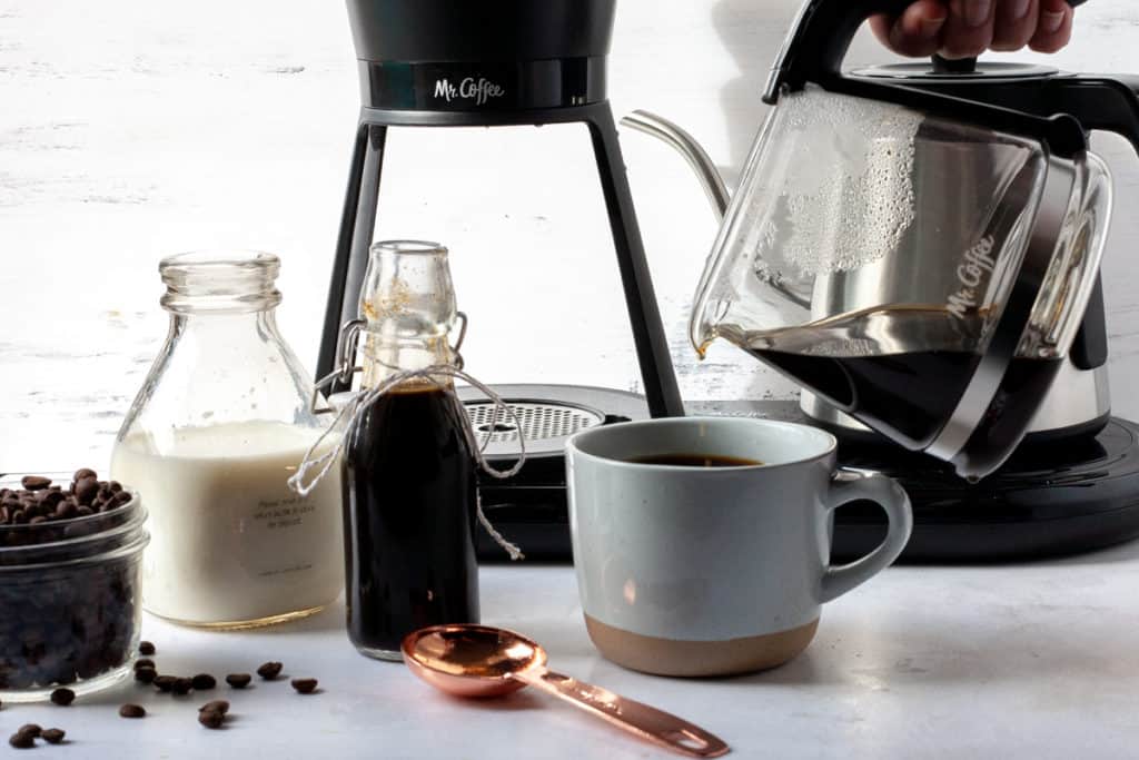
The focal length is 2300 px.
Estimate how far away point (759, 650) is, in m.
0.900
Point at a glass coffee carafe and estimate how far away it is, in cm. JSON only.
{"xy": [909, 269], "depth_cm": 90.0}
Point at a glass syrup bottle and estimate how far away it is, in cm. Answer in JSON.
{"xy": [408, 463], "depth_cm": 91.9}
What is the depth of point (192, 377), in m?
0.977
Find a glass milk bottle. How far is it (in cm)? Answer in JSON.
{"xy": [230, 457], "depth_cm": 95.6}
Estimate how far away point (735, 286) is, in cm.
91.6
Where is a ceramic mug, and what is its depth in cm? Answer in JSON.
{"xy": [713, 540], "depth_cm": 88.3}
